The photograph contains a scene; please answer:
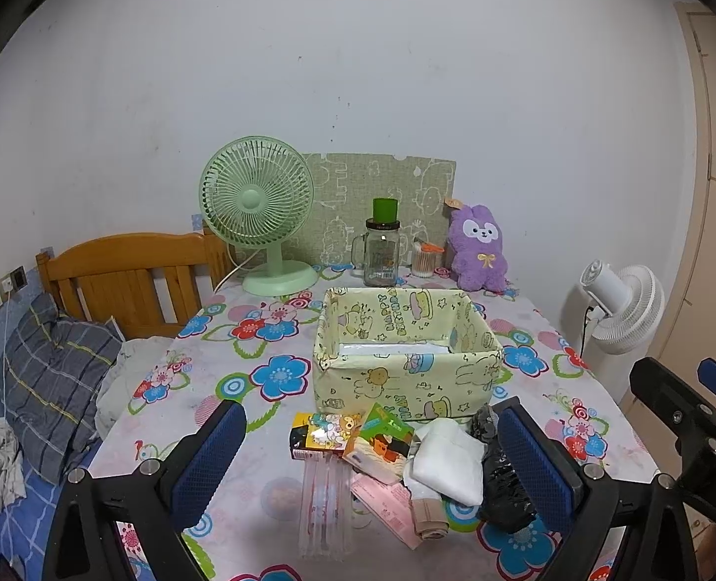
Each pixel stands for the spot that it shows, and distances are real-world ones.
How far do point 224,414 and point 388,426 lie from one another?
218 mm

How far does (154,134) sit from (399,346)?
829mm

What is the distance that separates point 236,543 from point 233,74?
881mm

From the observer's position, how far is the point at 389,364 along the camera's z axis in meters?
0.277

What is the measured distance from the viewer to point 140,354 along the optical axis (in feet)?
1.859

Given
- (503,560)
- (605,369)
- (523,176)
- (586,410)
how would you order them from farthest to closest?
(605,369) → (523,176) → (586,410) → (503,560)

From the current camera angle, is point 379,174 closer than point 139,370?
No

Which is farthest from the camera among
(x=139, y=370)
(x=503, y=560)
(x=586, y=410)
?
(x=139, y=370)

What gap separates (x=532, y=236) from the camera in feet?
2.468

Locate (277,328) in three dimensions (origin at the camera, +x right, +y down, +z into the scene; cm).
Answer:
(-13.8, 6.3, 51.0)

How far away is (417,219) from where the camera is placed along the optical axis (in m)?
0.746

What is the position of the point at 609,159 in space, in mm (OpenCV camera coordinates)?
(758, -428, 635)

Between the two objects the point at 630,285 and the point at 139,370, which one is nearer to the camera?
the point at 139,370

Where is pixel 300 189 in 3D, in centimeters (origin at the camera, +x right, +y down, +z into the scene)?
(-10.2, -18.0, 51.8)

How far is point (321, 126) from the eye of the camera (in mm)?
649

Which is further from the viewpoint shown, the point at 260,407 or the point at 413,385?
the point at 260,407

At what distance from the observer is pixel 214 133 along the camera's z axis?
640 millimetres

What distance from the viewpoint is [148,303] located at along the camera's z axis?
0.805 metres

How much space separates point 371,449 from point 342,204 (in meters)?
0.605

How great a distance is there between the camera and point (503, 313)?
1.839 ft

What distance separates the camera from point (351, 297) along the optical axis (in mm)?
415

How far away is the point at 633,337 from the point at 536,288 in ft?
1.132

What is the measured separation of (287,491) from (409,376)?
16.6 centimetres
